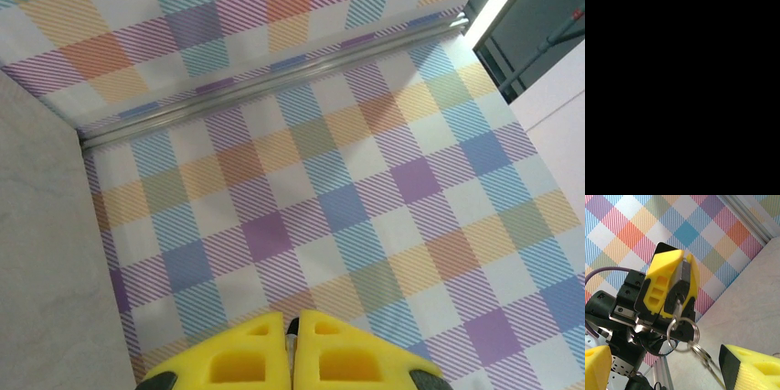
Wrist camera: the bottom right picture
- the key at (x=677, y=305) sideways distance from gripper (inches): 0.4 to the right
- vertical aim offset for the key at (x=677, y=305), gripper frame (inches): 0.5 up
- forward gap from the fingertips along the gripper's pointing direction to the key at (x=677, y=305) (inches): 1.2
